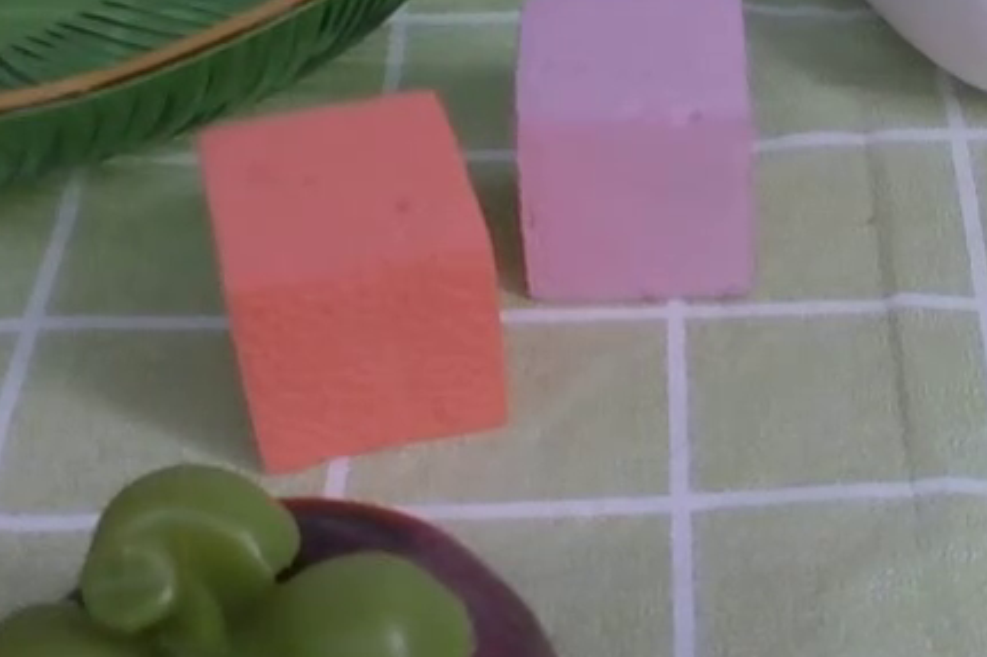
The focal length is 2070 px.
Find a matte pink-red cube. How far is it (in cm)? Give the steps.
Position in the image: (628, 76)
Edges: (518, 144), (754, 137)
Span in pixels = √((754 - 518)² + (144 - 137)²) = 236 px
Real span ≈ 3.4 cm
Depth = focal length × real span / span in pixels = 2070 × 3.4 / 236 = 29.8 cm
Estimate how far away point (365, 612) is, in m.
0.196
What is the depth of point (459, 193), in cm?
28.0
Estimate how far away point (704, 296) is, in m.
0.315
